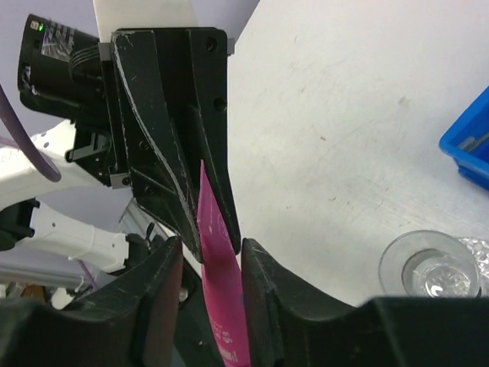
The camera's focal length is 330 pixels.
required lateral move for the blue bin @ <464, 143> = right
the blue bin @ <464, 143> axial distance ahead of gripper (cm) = 19.7
